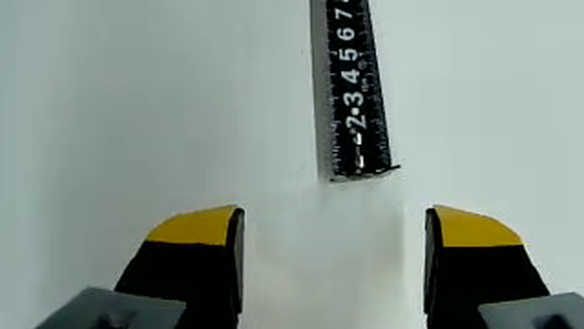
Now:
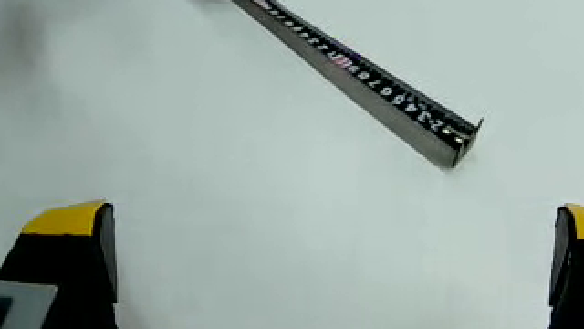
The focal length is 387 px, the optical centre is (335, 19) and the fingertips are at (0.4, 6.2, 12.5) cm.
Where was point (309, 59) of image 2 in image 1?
out of view
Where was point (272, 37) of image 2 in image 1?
out of view
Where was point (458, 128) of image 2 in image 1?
[372, 146]
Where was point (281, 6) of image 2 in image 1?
out of view
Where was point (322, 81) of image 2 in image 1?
out of view
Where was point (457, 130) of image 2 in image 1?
[366, 149]
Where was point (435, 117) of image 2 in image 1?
[363, 110]
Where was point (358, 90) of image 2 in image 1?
[319, 10]
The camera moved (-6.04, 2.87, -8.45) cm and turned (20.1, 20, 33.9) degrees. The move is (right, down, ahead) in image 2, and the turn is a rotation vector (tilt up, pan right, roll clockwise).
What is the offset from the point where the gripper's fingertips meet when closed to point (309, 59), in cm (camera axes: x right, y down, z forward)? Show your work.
Match in image 1: out of view, so can't triangulate
Estimated depth ≈ 26.9 cm
Right of the camera = (x - centre x) × depth / focal length = (309 - 335) × 26.9 / 387 = -1.8 cm
Down from the camera = (y - centre y) × depth / focal length = (59 - 19) × 26.9 / 387 = 2.8 cm
Offset = (right, down, depth) - fingertips = (-1.8, 2.8, 26.9) - (0.4, 6.2, 12.5) = (-2.2, -3.4, 14.4) cm
Is that point where the fingertips would close? no
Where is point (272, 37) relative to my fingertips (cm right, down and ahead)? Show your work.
Match in image 1: out of view, so can't triangulate
Estimated depth ≈ 29.1 cm
Right of the camera = (x - centre x) × depth / focal length = (272 - 335) × 29.1 / 387 = -4.7 cm
Down from the camera = (y - centre y) × depth / focal length = (37 - 19) × 29.1 / 387 = 1.4 cm
Offset = (right, down, depth) - fingertips = (-4.7, 1.4, 29.1) - (0.4, 6.2, 12.5) = (-5.1, -4.8, 16.6) cm
Is that point where the fingertips would close? no
